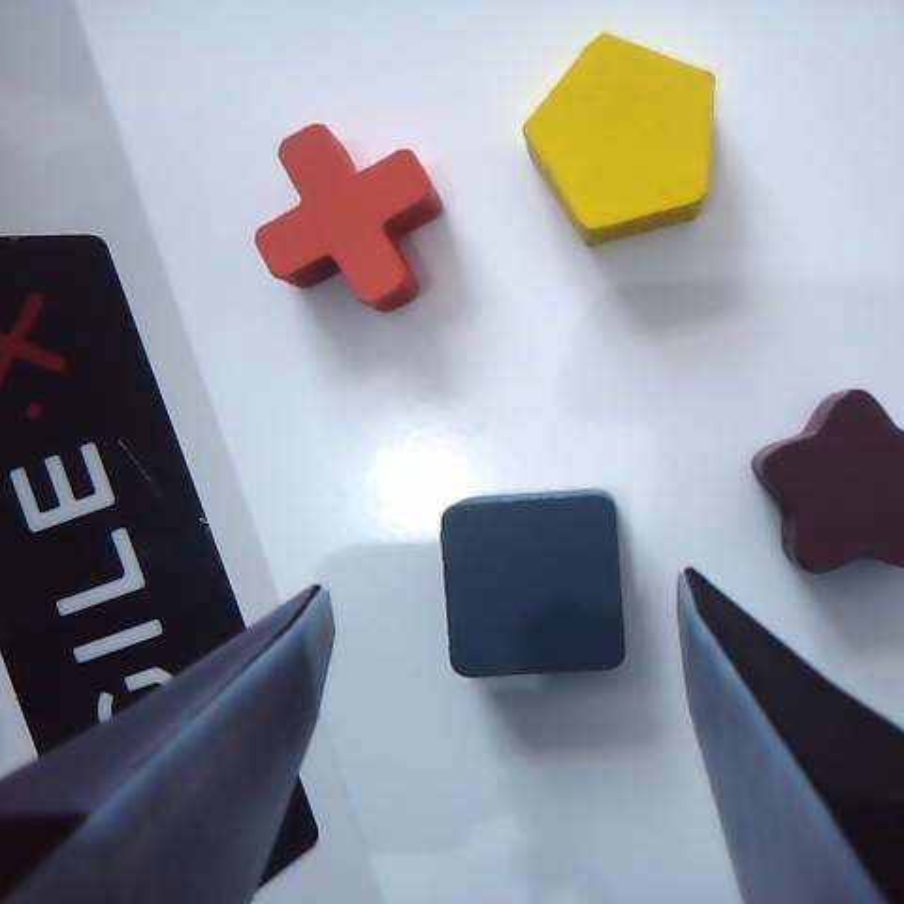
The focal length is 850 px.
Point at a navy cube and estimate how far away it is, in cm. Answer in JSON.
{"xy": [532, 581], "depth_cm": 15.9}
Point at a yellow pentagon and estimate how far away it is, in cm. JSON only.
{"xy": [622, 132], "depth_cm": 15.8}
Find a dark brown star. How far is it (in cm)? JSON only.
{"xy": [857, 481], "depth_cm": 15.6}
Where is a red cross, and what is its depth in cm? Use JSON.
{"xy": [351, 213], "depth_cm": 16.0}
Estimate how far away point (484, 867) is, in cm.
17.4
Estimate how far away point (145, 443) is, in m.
0.22
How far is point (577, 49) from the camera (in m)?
0.17
